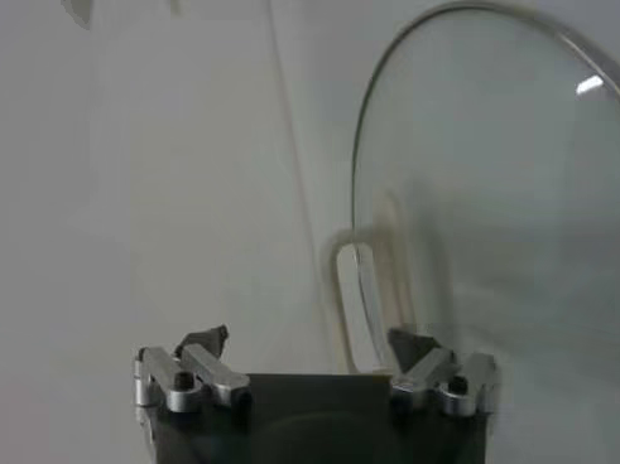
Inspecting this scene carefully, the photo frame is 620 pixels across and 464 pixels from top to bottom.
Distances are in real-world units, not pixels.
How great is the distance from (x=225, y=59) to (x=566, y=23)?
0.494m

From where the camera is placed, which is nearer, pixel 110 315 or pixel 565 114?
pixel 565 114

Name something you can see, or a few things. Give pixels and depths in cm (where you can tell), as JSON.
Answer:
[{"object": "cover", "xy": [519, 226]}, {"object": "handle", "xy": [361, 296], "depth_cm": 42.4}]

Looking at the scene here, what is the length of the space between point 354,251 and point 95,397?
0.423m

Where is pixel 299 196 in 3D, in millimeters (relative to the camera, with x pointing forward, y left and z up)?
(596, 15, 51)

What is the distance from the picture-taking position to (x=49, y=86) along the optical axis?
55.4cm

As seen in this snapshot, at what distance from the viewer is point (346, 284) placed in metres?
0.474

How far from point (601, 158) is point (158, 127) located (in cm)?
54.2

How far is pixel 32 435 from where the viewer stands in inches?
21.47

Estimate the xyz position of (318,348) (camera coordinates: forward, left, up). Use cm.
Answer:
(60.0, -1.2, -16.8)

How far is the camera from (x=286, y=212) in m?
0.596

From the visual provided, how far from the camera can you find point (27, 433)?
54.4 centimetres

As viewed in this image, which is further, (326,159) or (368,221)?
(326,159)

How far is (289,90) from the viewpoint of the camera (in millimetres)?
550

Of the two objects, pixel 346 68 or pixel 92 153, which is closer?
pixel 346 68

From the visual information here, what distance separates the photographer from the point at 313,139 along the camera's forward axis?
0.487m

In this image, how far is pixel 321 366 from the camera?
0.600 metres

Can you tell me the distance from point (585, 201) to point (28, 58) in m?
0.663
